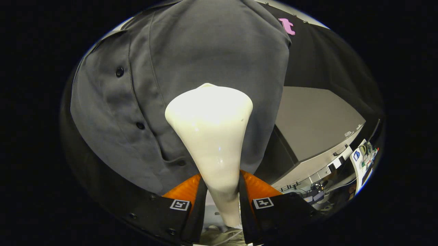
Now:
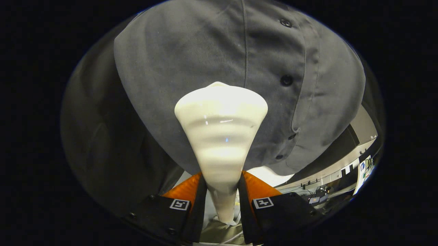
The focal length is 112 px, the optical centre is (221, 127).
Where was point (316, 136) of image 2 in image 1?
hidden
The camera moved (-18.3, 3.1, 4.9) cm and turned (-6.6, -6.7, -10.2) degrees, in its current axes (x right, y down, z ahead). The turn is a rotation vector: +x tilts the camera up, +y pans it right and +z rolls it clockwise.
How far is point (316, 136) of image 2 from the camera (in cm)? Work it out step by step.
In image 1: hidden, so can't triangulate
Depth by eye: about 16.6 cm
